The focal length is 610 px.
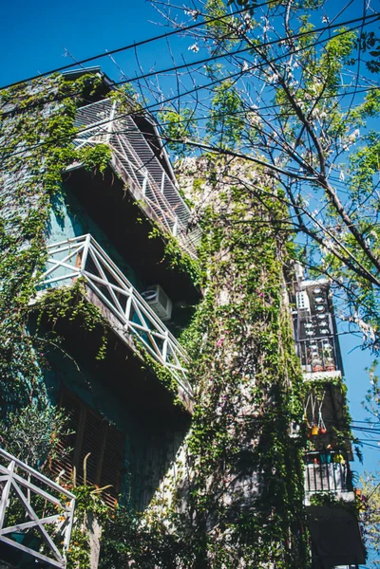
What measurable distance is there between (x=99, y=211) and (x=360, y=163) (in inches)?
190

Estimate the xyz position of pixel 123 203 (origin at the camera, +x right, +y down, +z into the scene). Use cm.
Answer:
(-124, -151, 1139)

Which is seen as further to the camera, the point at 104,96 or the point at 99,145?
the point at 104,96

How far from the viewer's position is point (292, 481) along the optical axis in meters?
10.2

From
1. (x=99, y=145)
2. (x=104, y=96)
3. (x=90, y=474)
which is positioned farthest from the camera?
(x=104, y=96)

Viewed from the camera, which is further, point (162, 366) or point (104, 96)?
point (104, 96)

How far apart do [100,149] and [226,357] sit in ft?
14.8

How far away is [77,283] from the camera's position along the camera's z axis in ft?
27.3

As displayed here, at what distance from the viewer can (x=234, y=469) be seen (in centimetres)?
1023

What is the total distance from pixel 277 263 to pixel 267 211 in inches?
65.1

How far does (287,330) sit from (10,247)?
5839 mm

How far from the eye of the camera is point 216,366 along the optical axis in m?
11.7

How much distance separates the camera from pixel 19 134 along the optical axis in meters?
11.9

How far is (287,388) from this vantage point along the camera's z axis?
11.2 m

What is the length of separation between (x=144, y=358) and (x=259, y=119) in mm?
3951

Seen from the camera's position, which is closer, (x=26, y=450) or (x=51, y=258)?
(x=26, y=450)

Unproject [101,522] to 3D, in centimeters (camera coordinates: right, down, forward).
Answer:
(-119, 319, 823)

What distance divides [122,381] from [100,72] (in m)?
6.56

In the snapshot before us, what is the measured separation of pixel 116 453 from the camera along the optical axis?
9.72 m

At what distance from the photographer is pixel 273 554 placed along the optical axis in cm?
891

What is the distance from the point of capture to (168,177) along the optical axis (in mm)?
14359

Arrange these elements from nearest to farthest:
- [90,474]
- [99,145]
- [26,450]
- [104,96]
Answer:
[26,450] → [90,474] → [99,145] → [104,96]

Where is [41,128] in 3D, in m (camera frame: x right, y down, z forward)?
(-2.84, -2.99, 11.74)
